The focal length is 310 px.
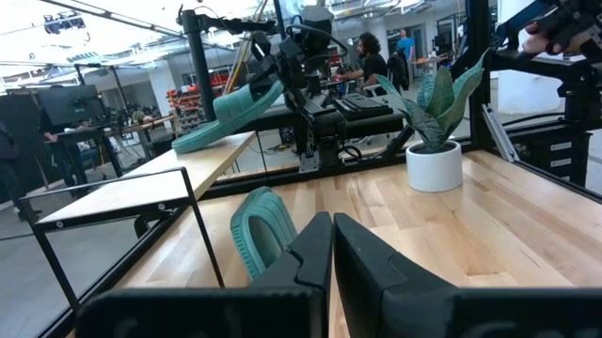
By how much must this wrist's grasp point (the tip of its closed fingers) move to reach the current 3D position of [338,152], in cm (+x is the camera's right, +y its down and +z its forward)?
(7.1, -6.5, 61.0)

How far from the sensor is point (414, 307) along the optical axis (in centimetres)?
4.5

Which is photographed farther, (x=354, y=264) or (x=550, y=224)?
(x=550, y=224)

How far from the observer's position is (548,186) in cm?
46.8

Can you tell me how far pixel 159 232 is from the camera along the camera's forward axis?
0.57 meters

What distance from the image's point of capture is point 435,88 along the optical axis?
0.51 meters

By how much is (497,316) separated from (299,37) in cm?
58.6

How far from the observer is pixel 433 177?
52.8 cm

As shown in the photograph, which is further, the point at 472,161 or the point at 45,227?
the point at 472,161

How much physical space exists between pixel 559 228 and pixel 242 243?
387 mm

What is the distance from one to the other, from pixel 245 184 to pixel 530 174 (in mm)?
562

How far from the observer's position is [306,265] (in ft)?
0.22

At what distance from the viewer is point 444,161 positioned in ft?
1.70

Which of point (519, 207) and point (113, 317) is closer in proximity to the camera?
point (113, 317)

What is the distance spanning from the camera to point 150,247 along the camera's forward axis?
540 mm

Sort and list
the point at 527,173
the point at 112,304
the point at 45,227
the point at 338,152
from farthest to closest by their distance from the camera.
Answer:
the point at 338,152
the point at 527,173
the point at 45,227
the point at 112,304

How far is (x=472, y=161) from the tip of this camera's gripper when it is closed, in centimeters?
60.1

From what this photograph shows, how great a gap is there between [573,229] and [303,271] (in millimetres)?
452

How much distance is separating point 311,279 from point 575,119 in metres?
0.85

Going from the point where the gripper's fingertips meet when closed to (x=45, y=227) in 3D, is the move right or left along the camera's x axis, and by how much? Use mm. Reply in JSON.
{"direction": "left", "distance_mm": 286}

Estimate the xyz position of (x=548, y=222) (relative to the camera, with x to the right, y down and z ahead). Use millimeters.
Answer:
(318, 66, 390)

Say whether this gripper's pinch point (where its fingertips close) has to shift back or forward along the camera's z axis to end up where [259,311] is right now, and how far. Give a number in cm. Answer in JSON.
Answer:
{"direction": "back", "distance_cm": 7.4}

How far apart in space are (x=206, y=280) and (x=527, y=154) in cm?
70.8

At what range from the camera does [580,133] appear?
65.3 cm

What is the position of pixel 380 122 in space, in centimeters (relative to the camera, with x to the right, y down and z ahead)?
(18.9, -12.2, 74.9)

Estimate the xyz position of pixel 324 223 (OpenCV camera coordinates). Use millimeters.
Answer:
(6, 16, 93)

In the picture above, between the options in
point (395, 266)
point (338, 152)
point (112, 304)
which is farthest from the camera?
point (338, 152)
